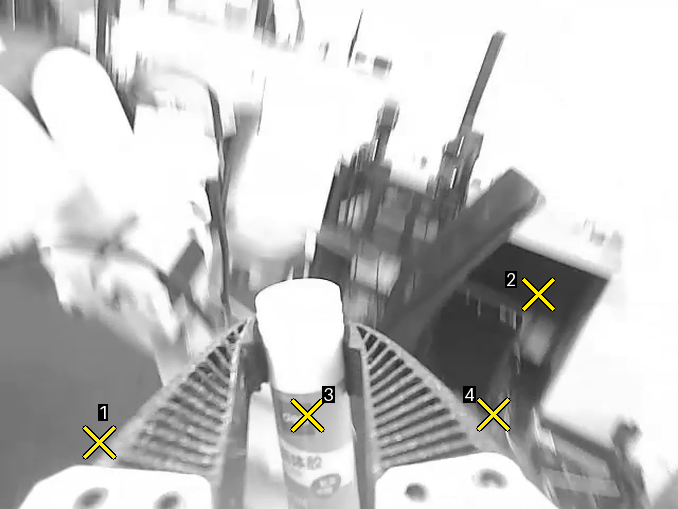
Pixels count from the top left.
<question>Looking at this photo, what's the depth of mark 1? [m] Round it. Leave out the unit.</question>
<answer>0.4</answer>
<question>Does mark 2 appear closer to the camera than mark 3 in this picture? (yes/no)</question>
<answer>No</answer>
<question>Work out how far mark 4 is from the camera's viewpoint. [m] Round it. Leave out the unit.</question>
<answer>1.9</answer>
